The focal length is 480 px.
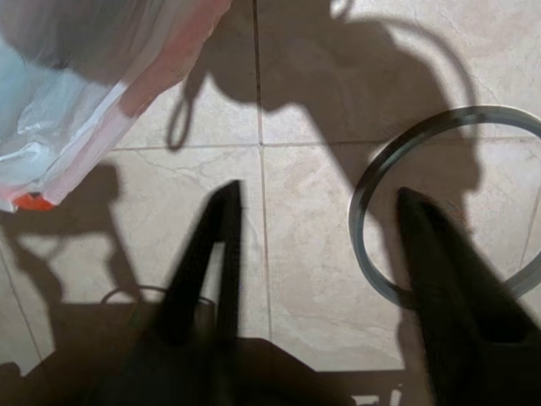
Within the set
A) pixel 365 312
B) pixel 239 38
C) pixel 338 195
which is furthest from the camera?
pixel 365 312

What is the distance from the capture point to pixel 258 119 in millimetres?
479

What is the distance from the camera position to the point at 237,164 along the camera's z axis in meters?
0.50

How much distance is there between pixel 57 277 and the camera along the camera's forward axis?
57.2cm

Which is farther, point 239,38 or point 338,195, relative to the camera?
point 338,195

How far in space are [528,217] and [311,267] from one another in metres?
0.25

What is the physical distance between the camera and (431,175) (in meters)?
0.51

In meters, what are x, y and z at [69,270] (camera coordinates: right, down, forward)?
(-0.237, 0.080, 0.567)

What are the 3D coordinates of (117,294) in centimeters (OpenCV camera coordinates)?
(-18.6, 11.1, 58.2)

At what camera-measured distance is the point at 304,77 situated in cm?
45.9

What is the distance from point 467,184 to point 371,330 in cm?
22.4

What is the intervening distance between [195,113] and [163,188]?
0.09m

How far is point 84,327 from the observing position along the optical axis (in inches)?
23.91

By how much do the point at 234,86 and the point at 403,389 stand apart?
475mm

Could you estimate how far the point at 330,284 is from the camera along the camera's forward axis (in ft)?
1.88

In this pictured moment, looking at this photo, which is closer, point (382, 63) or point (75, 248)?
point (382, 63)

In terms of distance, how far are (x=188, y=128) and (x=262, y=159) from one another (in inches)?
3.18

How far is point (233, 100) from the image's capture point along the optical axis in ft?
1.54

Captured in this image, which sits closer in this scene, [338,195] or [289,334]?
[338,195]

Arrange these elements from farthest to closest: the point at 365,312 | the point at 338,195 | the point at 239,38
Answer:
the point at 365,312, the point at 338,195, the point at 239,38

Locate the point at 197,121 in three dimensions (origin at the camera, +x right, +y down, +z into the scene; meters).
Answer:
(-0.072, -0.081, 0.481)

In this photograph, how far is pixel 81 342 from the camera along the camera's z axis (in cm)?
62.0

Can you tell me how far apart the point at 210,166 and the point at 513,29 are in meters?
0.32
